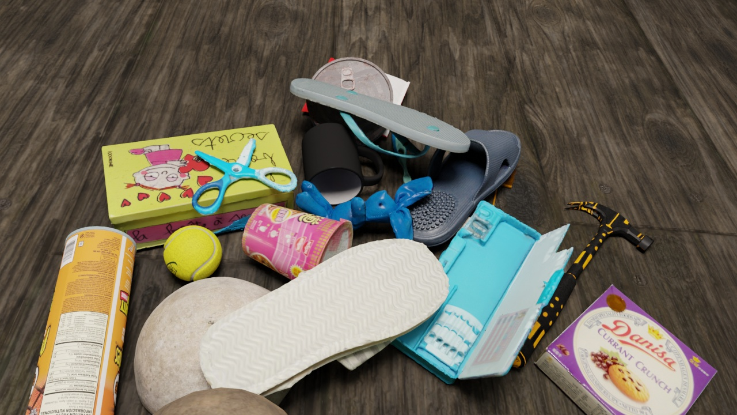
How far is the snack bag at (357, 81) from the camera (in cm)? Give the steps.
Edges: (324, 64), (407, 91)
Physical size across the line of sight ≈ 14.3 cm
Size in pixels = sqrt((407 - 324)^2 + (91 - 64)^2) = 87 px
Focal length ≈ 530 px
Distance = focal length * physical size / size in pixels = 530 * 14.3 / 87 = 87.1 cm
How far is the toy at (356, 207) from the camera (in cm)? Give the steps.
Edges: (296, 196), (431, 192)
Physical size across the line of sight ≈ 17.4 cm
Size in pixels = sqrt((431 - 296)^2 + (196 - 192)^2) = 135 px
Distance = focal length * physical size / size in pixels = 530 * 17.4 / 135 = 68.3 cm
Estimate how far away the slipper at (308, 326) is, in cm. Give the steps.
Edges: (209, 385), (437, 260)
Physical size across the line of sight ≈ 26.6 cm
Size in pixels = sqrt((437 - 209)^2 + (385 - 260)^2) = 260 px
Distance = focal length * physical size / size in pixels = 530 * 26.6 / 260 = 54.2 cm
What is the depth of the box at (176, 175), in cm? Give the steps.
Edges: (107, 203), (296, 177)
Physical size across the line of sight ≈ 24.6 cm
Size in pixels = sqrt((296 - 107)^2 + (203 - 177)^2) = 191 px
Distance = focal length * physical size / size in pixels = 530 * 24.6 / 191 = 68.3 cm
